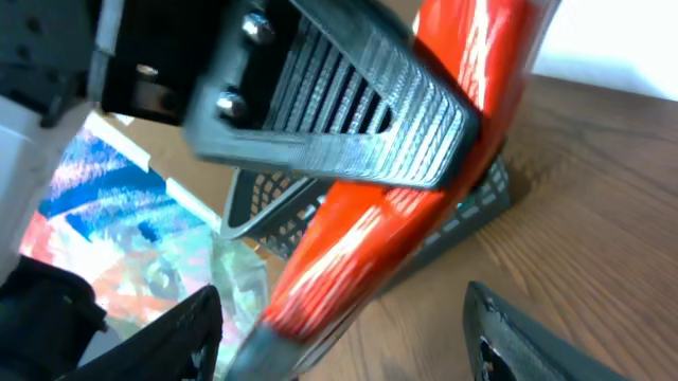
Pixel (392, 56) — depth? 6.8 centimeters.
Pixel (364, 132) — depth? 7.5 centimeters.
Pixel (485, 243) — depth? 54.1 centimeters.
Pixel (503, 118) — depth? 6.3 centimeters.
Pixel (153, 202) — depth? 86.9 centimeters.
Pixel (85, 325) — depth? 29.9 centimeters.
